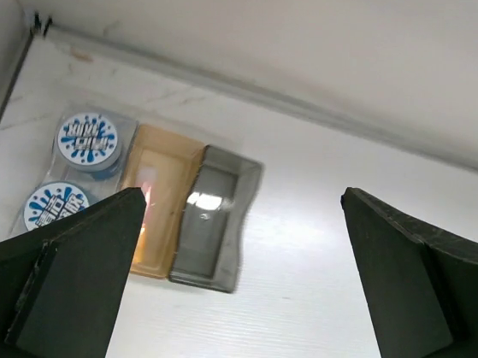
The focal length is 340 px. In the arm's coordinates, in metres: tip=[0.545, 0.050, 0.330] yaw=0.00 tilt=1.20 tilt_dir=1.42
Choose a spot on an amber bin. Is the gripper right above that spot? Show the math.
Amber bin: at (159, 230)
Going straight down, the gripper lands at: (163, 234)
Error right in the picture ≈ -0.006 m
Error up in the picture ≈ 0.005 m
Picture right, in the arm's axes = (cos(yaw), sin(yaw)) = (cos(0.00), sin(0.00)) = (1.000, 0.000)
Picture up, in the arm's axes = (-sin(yaw), cos(yaw)) = (0.000, 1.000)
Move = error right * picture right + error up * picture up = -0.006 * (1.000, 0.000) + 0.005 * (0.000, 1.000) = (-0.006, 0.005) m
New position = tip + move = (0.545, 0.050) + (-0.006, 0.005) = (0.539, 0.055) m
Distance to move = sqrt((-0.006)^2 + 0.005^2) = 0.008 m
Lined up (within 0.02 m)? 0.008 < 0.02, so yes
